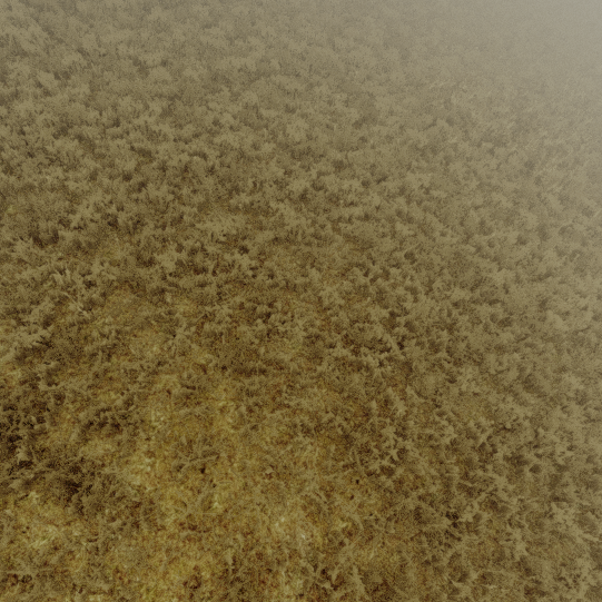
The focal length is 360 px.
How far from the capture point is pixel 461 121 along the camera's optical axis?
12487 mm

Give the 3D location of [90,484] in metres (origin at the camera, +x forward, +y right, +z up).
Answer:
(5.14, -3.01, -2.63)

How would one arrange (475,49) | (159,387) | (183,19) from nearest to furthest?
(159,387) < (183,19) < (475,49)

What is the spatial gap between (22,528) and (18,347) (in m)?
2.56

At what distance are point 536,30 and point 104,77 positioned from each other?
2356 centimetres

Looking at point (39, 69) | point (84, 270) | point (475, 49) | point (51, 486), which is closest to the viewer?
point (51, 486)

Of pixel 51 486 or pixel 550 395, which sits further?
pixel 550 395

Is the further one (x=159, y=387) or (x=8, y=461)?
(x=159, y=387)

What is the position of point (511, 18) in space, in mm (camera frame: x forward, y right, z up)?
(20596, 12264, 16495)

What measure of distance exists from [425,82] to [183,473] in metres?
15.4

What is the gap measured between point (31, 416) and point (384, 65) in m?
15.7

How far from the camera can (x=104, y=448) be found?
5425mm

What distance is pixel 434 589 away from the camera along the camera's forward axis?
520cm

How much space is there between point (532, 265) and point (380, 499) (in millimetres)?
7504

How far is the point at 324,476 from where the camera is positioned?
533 centimetres

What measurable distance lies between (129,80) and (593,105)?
18.4 metres

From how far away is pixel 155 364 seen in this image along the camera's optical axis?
6010mm

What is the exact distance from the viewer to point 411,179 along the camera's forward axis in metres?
9.77

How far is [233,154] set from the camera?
9097mm

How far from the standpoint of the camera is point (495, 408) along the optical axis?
6773mm

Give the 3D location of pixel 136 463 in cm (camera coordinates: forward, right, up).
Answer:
(541, -249, -245)

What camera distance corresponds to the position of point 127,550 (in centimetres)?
485

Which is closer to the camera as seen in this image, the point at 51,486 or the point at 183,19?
the point at 51,486
